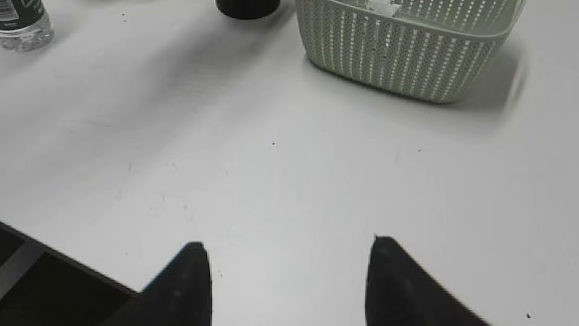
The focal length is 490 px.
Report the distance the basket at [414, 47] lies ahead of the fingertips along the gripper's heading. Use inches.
13.2

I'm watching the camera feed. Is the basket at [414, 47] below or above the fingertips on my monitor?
above

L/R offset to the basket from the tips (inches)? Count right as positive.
4.5

